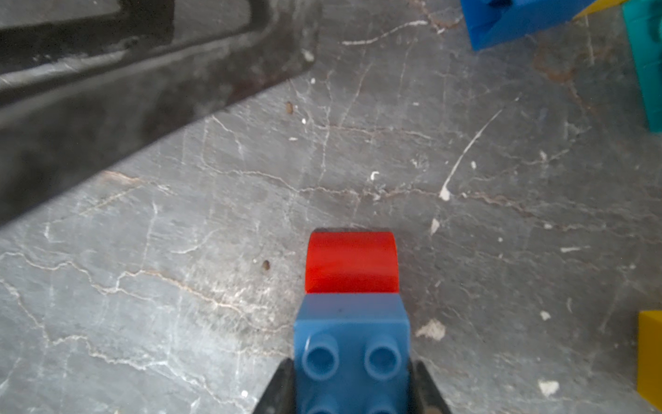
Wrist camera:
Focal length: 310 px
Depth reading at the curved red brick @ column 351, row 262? Measured from the camera, the curved red brick @ column 351, row 262 is 3.9 in away.
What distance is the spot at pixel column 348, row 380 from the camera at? The camera sees the spot at pixel column 348, row 380 at a depth of 3.2 in.
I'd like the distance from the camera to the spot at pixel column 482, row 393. The camera's distance to the spot at pixel column 482, row 393 comes out to 4.8 in.
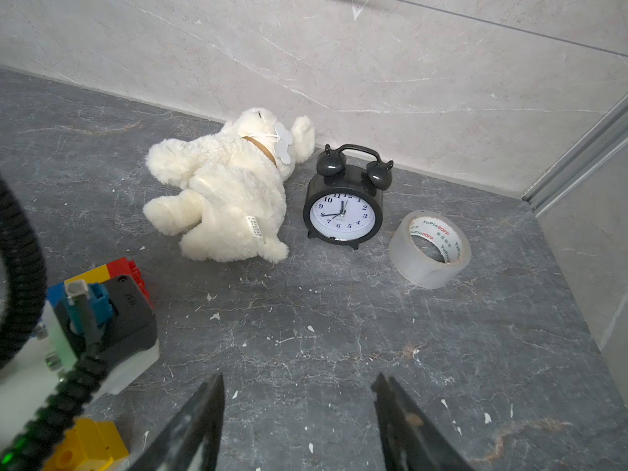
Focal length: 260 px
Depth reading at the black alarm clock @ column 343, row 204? Measured from the camera, the black alarm clock @ column 343, row 204 is 12.5 in away.
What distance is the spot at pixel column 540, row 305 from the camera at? The camera sees the spot at pixel column 540, row 305 at a depth of 15.4 in.
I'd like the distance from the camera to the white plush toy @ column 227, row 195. The camera's distance to the white plush toy @ column 227, row 195 comes out to 9.9 in.
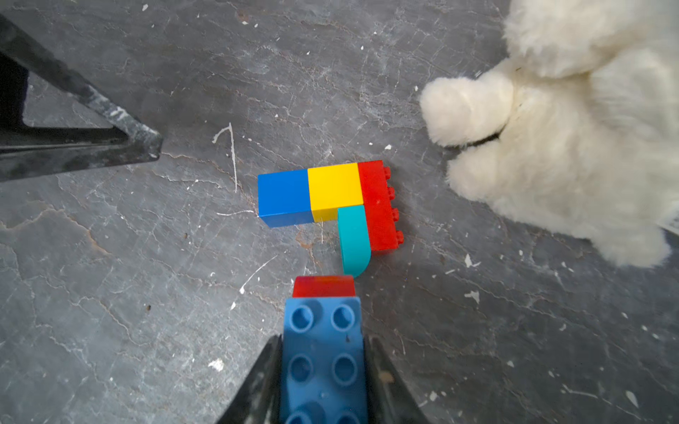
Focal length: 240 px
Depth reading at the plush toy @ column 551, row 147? Measured from the camera, the plush toy @ column 551, row 147 is 5.5 in away.
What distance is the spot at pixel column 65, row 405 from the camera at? The camera sees the spot at pixel column 65, row 405 at a depth of 6.7 in.
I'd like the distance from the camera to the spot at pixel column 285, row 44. The camera's distance to the spot at pixel column 285, row 44 comes out to 9.8 in.
